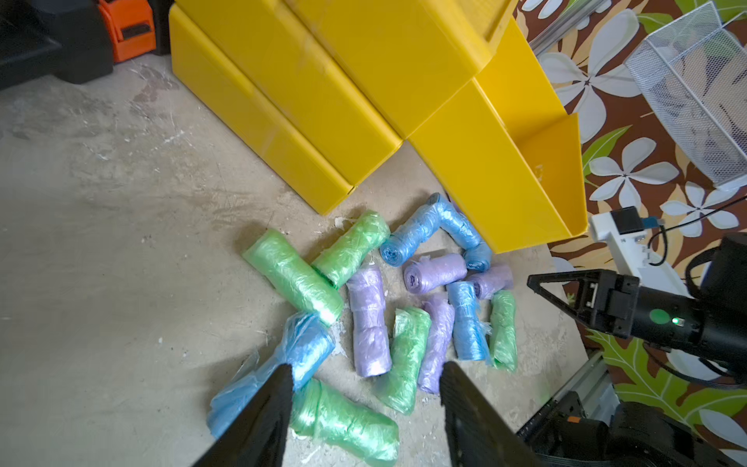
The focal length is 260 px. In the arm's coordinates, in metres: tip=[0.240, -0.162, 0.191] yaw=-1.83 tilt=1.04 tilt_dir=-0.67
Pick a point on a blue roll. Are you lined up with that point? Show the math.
Blue roll: pixel (299, 348)
Where the gripper would land if lowered vertically: (258, 369)
Error right in the image ≈ 0.025 m
Error up in the image ≈ 0.016 m
Image right, in the arm's axes = (cos(yaw), sin(yaw)) = (cos(-1.83), sin(-1.83)) = (-0.256, -0.967)
Image up, in the arm's axes = (-sin(yaw), cos(yaw)) = (0.967, -0.256)
Move = error right × image right + error up × image up = 0.025 × (-0.256, -0.967) + 0.016 × (0.967, -0.256) = (0.009, -0.028) m
Target = tip + move = (0.240, -0.162) + (0.009, -0.028) = (0.249, -0.190) m
Distance to move = √(0.009² + (-0.028)²) = 0.029 m
Lined up (within 0.02 m)? 0.029 ≥ 0.02, so no
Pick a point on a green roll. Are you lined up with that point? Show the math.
Green roll: pixel (342, 424)
Where the gripper would land if lowered vertically: (258, 369)
Error right in the image ≈ 0.072 m
Error up in the image ≈ -0.040 m
Image right, in the arm's axes = (cos(yaw), sin(yaw)) = (cos(-1.83), sin(-1.83)) = (-0.256, -0.967)
Image up, in the arm's axes = (-sin(yaw), cos(yaw)) = (0.967, -0.256)
Move = error right × image right + error up × image up = 0.072 × (-0.256, -0.967) + (-0.040) × (0.967, -0.256) = (-0.057, -0.059) m
Target = tip + move = (0.240, -0.162) + (-0.057, -0.059) = (0.183, -0.221) m
Distance to move = √((-0.057)² + (-0.059)²) = 0.082 m
Lined up (within 0.02 m)? 0.082 ≥ 0.02, so no
